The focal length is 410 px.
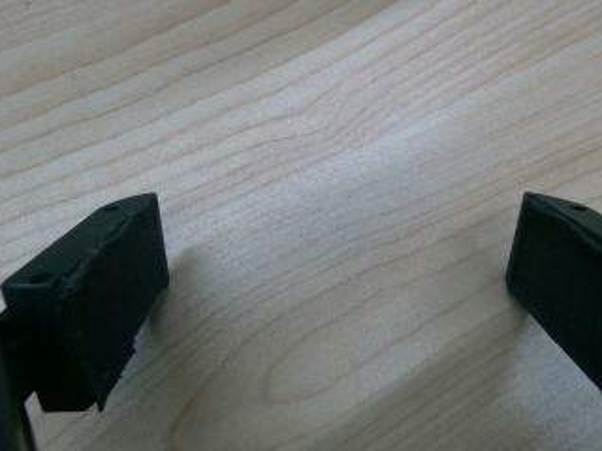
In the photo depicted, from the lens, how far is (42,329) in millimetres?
62

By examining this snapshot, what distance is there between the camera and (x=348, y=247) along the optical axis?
11.2 centimetres

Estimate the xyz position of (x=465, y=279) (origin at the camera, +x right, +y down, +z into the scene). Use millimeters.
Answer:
(44, 14, 108)

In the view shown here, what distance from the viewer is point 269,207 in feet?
0.38

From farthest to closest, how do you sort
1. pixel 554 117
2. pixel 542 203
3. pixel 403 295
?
pixel 554 117 > pixel 403 295 > pixel 542 203

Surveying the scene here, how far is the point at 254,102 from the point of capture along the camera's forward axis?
13.1 cm

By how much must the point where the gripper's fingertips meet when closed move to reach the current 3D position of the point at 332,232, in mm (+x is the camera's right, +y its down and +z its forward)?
(-4, 0, 2)

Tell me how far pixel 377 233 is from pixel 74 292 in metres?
0.08

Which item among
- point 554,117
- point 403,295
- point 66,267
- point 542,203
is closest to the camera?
point 66,267

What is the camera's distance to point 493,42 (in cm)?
14.1

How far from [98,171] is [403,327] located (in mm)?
97

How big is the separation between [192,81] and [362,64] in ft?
0.18

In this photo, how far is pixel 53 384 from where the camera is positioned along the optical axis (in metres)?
0.07

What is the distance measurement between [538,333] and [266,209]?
3.10 inches

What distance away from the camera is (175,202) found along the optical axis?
0.12 meters

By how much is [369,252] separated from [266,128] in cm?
5.0

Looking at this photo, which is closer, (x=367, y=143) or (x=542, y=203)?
(x=542, y=203)

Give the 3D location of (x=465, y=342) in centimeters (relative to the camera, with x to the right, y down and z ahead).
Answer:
(4.1, 2.9, 10.1)

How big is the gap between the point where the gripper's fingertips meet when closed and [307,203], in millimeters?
15

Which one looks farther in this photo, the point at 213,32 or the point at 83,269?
the point at 213,32

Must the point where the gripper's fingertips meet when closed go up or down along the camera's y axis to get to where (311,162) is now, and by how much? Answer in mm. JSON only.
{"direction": "up", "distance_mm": 21}

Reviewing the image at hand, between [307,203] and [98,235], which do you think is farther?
[307,203]

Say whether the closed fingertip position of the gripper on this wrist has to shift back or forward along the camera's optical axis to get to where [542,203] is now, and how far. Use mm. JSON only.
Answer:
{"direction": "back", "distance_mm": 27}

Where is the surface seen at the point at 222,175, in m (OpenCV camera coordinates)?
(-0.023, -0.015, 0.121)

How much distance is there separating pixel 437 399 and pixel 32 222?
0.12 m

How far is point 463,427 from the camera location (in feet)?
0.31

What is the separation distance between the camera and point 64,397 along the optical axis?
67mm
